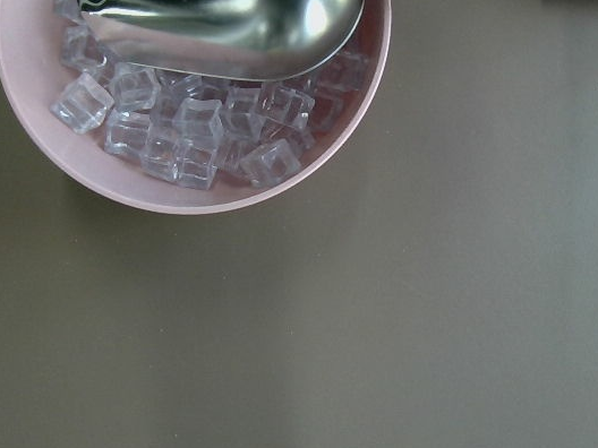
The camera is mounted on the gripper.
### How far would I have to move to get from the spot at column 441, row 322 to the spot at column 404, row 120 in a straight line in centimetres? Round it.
14 centimeters

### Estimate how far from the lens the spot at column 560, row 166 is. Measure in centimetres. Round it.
35 centimeters

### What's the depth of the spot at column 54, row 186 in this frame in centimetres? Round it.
37 centimeters

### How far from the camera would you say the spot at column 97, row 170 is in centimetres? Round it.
28 centimeters

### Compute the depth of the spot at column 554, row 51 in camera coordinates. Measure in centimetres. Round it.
35 centimeters

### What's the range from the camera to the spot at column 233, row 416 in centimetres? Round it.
35 centimeters

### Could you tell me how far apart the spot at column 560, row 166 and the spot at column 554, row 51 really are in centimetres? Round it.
8 centimeters

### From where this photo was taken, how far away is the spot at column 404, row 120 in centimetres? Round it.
35 centimeters

